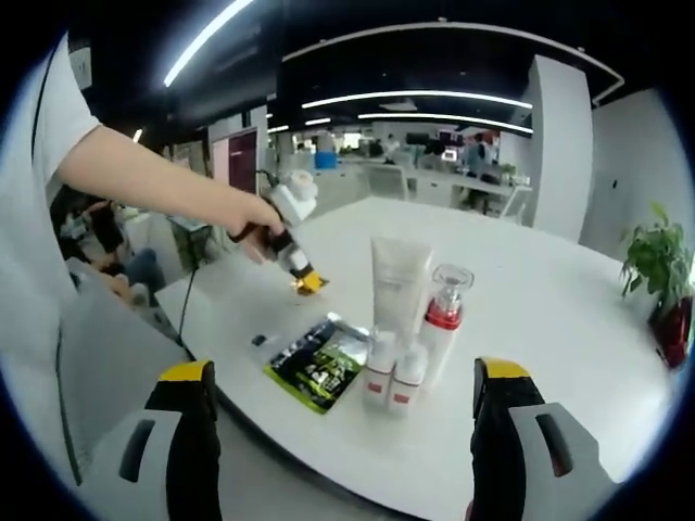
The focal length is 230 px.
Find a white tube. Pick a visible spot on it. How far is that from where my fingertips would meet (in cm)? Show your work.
Where the fingertips would meet: at (362, 356), depth ~ 12.8 cm
White tube: at (400, 284), depth ~ 22.1 cm
Ahead = object depth - fingertip depth = 22.1 - 12.8 = 9.3 cm
Right of the fingertips ~ 4.4 cm
Down from the fingertips ~ -3.3 cm
Straight-line distance = sqrt(ahead**2 + right**2 + down**2) = sqrt(9.3**2 + 4.4**2 + (-3.3)**2) = 10.8 cm
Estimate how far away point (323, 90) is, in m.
3.803
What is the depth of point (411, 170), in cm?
289.6
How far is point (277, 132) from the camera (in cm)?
447.1
